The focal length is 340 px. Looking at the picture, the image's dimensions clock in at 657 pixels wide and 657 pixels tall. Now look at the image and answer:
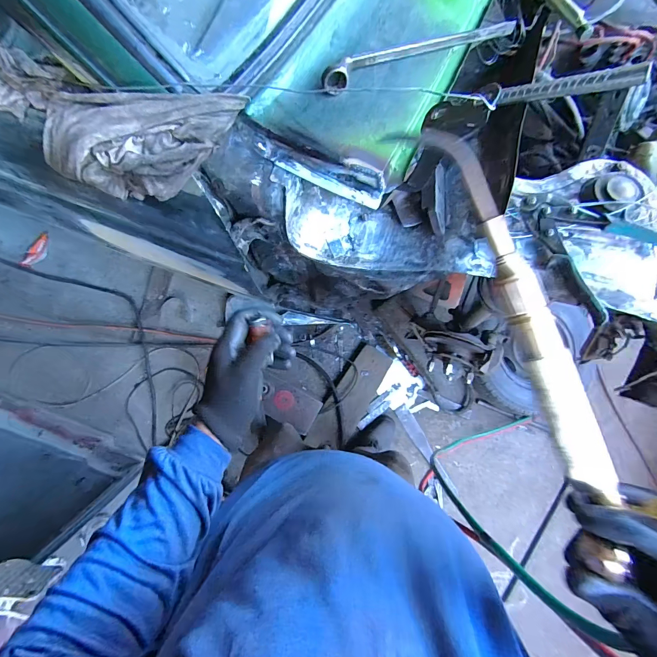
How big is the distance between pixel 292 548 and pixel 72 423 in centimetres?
133.0

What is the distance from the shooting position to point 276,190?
429 mm

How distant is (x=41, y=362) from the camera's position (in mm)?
1310

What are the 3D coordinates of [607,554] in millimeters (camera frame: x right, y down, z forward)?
(177, 143, 216)

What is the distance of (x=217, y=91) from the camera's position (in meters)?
0.359

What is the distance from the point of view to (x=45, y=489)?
3.305 feet

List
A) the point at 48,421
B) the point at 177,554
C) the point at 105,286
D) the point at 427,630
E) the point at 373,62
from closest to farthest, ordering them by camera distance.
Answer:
the point at 427,630 → the point at 177,554 → the point at 373,62 → the point at 48,421 → the point at 105,286

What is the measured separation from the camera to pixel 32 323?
4.270 ft

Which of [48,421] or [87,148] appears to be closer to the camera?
[87,148]

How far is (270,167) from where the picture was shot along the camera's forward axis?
0.416m

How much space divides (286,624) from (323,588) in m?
0.037

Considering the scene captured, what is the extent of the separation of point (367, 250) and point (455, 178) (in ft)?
0.581

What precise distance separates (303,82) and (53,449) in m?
1.397

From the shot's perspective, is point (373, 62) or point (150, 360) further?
point (150, 360)

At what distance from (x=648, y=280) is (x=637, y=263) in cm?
2.6

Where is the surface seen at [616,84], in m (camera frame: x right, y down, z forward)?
(0.333, -0.282, 0.394)

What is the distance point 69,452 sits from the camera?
119.5cm

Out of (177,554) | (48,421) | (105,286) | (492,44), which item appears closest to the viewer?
(177,554)

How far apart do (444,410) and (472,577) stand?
126.7 cm

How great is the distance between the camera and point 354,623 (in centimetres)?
21.6

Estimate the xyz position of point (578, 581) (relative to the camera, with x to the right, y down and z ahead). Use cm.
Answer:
(16.3, 16.5, 22.2)

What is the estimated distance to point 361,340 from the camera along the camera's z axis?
1.466m

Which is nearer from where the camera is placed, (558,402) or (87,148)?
(558,402)
